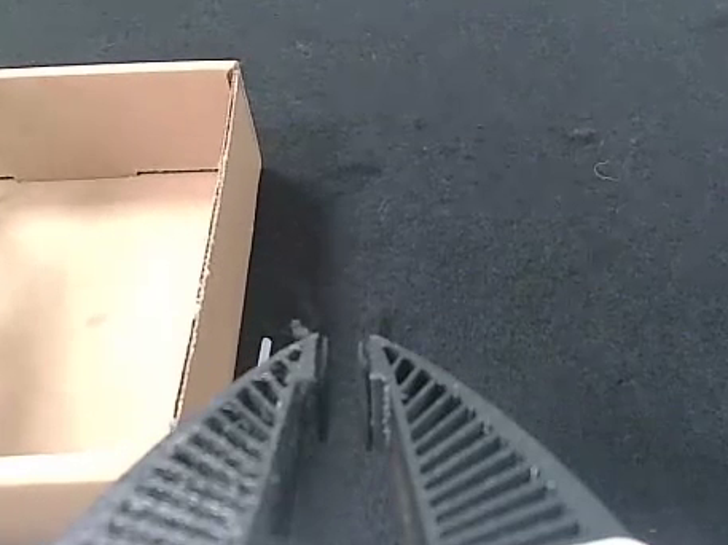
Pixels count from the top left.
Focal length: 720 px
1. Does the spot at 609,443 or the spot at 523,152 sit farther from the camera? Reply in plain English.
The spot at 523,152, by depth.
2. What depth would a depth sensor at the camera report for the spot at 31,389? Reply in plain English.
It's 12.1 inches away.
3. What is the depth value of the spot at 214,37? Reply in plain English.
Somewhere near 16.4 inches.
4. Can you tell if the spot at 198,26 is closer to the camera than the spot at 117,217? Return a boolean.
False
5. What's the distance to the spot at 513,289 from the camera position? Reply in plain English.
Close to 11.7 inches.
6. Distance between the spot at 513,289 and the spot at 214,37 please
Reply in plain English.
Close to 9.4 inches.
